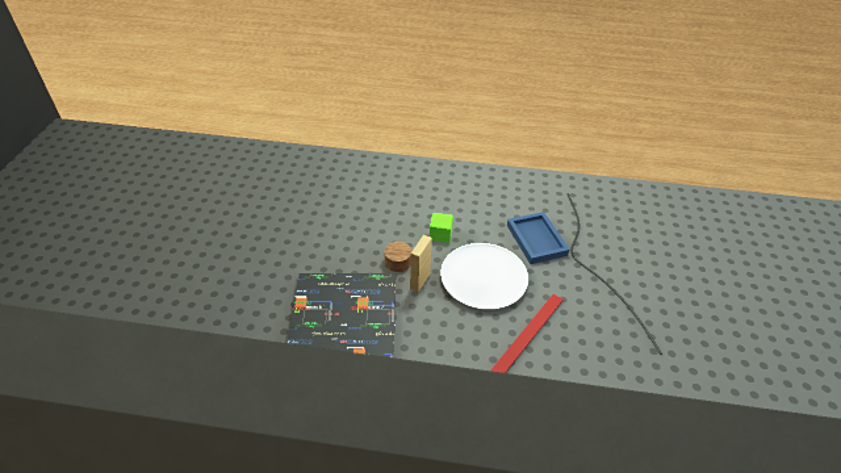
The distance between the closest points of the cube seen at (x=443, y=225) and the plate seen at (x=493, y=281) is 2.4 cm.
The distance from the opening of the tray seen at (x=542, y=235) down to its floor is 0.8 cm.
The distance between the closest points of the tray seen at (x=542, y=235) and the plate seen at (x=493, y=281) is 1.6 cm.
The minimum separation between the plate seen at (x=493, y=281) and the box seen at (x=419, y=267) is 1.6 cm.
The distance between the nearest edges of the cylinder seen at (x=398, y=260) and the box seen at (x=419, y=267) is 2.1 cm.
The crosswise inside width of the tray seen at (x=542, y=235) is 5.2 cm.
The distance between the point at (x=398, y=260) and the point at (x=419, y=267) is 5.9 cm.
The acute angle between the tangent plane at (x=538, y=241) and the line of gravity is 89 deg.
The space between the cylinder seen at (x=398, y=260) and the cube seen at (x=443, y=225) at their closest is 4.8 cm.
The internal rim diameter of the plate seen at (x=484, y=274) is 12.9 cm.
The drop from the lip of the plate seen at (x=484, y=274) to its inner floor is 0.8 cm.
